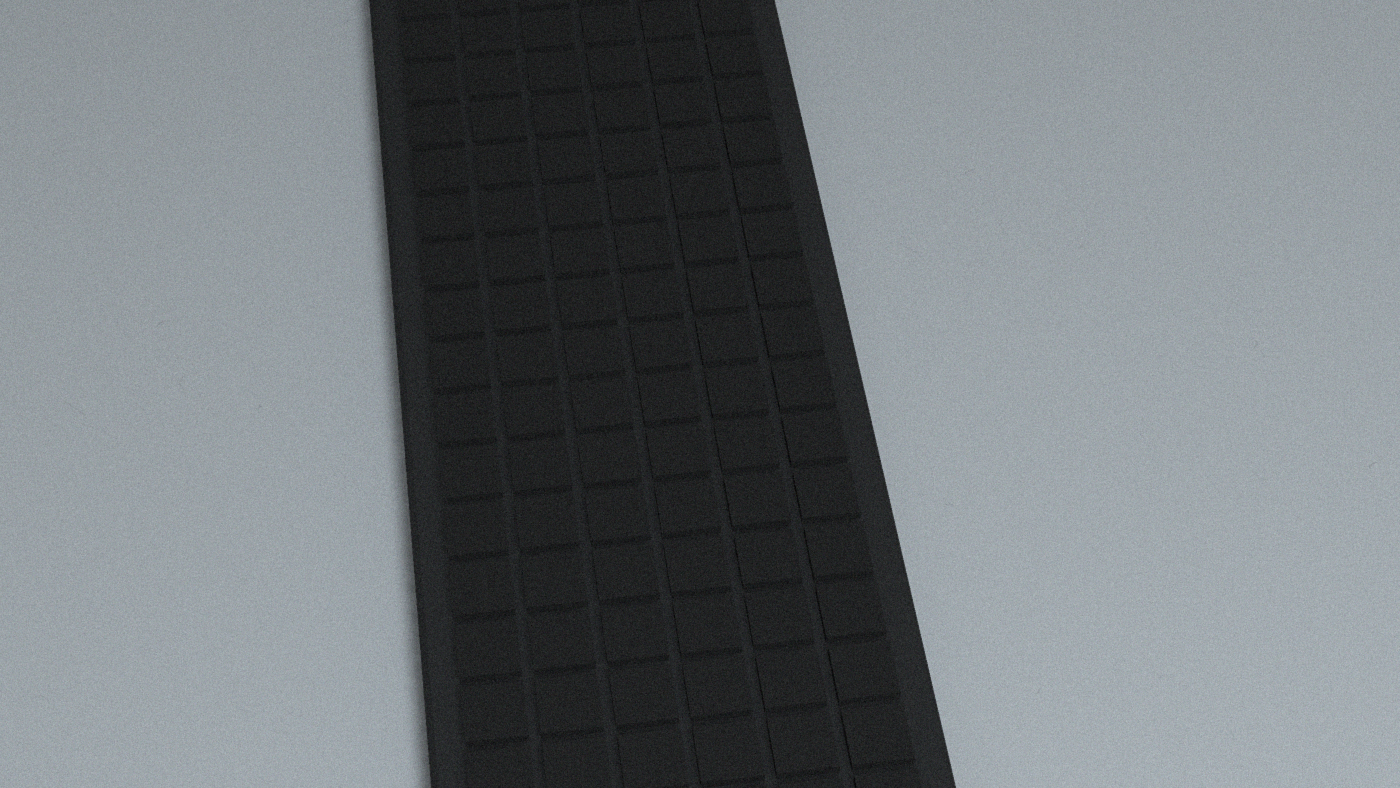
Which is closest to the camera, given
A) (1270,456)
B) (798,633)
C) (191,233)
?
(798,633)

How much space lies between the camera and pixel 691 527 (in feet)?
2.120

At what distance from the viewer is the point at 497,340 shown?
0.686 metres

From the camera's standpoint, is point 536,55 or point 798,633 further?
point 536,55

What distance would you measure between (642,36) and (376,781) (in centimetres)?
26.9

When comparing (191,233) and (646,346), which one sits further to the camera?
(191,233)

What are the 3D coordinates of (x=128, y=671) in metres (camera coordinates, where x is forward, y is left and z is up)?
(0.636, 0.150, -0.073)

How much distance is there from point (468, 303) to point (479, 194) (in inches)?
1.80

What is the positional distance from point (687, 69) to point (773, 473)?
158 millimetres

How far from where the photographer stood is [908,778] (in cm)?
60.0

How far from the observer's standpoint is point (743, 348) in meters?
0.685

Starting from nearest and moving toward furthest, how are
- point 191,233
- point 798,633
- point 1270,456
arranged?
point 798,633 < point 1270,456 < point 191,233

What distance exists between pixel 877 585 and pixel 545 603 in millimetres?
88

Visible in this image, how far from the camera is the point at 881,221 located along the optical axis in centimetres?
73.9

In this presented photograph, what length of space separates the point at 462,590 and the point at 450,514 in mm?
25

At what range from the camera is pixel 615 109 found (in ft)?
2.438

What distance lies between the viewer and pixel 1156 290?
723 mm

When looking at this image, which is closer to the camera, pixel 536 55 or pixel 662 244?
pixel 662 244

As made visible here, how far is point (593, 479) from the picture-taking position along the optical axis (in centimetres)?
65.6

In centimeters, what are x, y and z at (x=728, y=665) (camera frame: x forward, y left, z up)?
(62.0, -0.7, -7.0)

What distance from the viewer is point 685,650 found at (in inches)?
24.50

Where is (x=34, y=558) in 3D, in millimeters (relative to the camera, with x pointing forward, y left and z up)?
(658, 181, -45)

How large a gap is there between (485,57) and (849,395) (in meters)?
0.173
